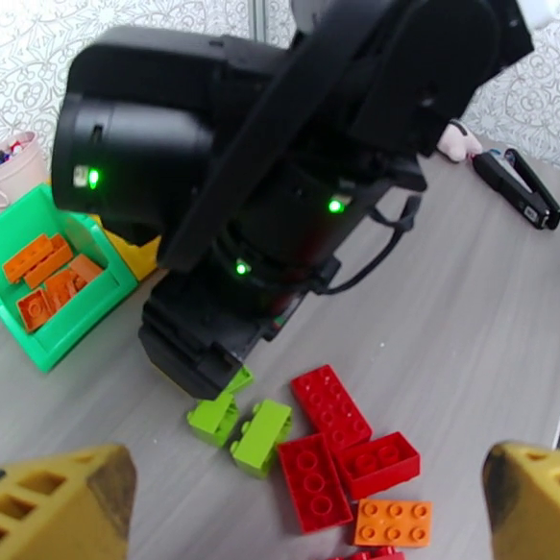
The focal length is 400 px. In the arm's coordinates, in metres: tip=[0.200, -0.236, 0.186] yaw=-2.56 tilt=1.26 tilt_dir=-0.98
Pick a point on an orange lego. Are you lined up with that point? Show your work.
Orange lego: at (401, 523)
Where the gripper would land if it went straight down: (305, 547)
Offset right in the picture ≈ 0.059 m
Offset up in the picture ≈ 0.010 m
Picture right, in the arm's axes = (cos(yaw), sin(yaw)) = (cos(-2.56), sin(-2.56)) = (-0.836, -0.549)
Picture up, in the arm's axes = (-sin(yaw), cos(yaw)) = (0.549, -0.836)
Move = offset right × picture right + offset up × picture up = 0.059 × (-0.836, -0.549) + 0.010 × (0.549, -0.836) = (-0.044, -0.041) m
New position = tip + move = (0.200, -0.236) + (-0.044, -0.041) = (0.156, -0.277) m
Length of the move = √((-0.044)² + (-0.041)²) = 0.060 m
Lined up (within 0.02 m)? 0.060 ≥ 0.02, so no
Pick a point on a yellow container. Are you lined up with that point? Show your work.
Yellow container: at (139, 258)
Where the gripper would land if it went straight down: (305, 547)
Offset right in the picture ≈ -0.145 m
Offset up in the picture ≈ 0.220 m
Picture right, in the arm's axes = (cos(yaw), sin(yaw)) = (cos(-2.56), sin(-2.56)) = (-0.836, -0.549)
Picture up, in the arm's axes = (-sin(yaw), cos(yaw)) = (0.549, -0.836)
Move = offset right × picture right + offset up × picture up = -0.145 × (-0.836, -0.549) + 0.220 × (0.549, -0.836) = (0.242, -0.104) m
New position = tip + move = (0.200, -0.236) + (0.242, -0.104) = (0.442, -0.340) m
Length of the move = √(0.242² + (-0.104)²) = 0.263 m
Lined up (within 0.02 m)? 0.263 ≥ 0.02, so no
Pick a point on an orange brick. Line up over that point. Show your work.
Orange brick: at (40, 272)
Where the gripper would land if it went straight down: (305, 547)
Offset right in the picture ≈ -0.280 m
Offset up in the picture ≈ 0.230 m
Picture right, in the arm's axes = (cos(yaw), sin(yaw)) = (cos(-2.56), sin(-2.56)) = (-0.836, -0.549)
Picture up, in the arm's axes = (-sin(yaw), cos(yaw)) = (0.549, -0.836)
Move = offset right × picture right + offset up × picture up = -0.280 × (-0.836, -0.549) + 0.230 × (0.549, -0.836) = (0.360, -0.039) m
New position = tip + move = (0.200, -0.236) + (0.360, -0.039) = (0.560, -0.275) m
Length of the move = √(0.360² + (-0.039)²) = 0.362 m
Lined up before the move (within 0.02 m)? 0.362 ≥ 0.02, so no
